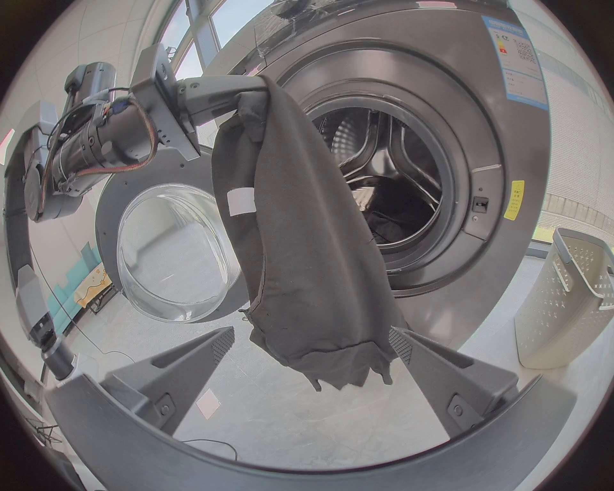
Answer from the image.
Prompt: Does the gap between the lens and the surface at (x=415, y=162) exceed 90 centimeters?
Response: No.

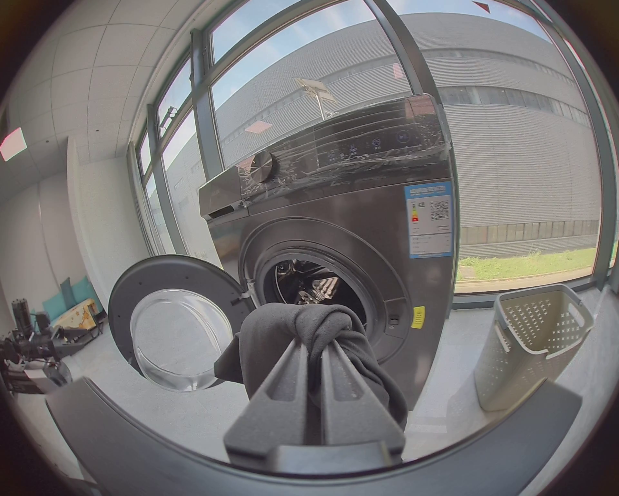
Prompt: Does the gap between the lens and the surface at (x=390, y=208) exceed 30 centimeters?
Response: No.

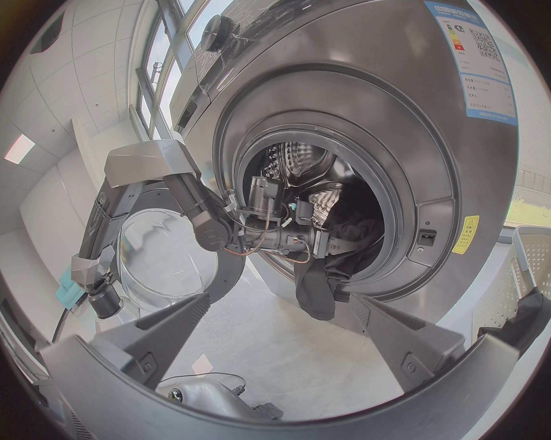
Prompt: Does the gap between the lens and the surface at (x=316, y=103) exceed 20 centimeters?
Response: No.

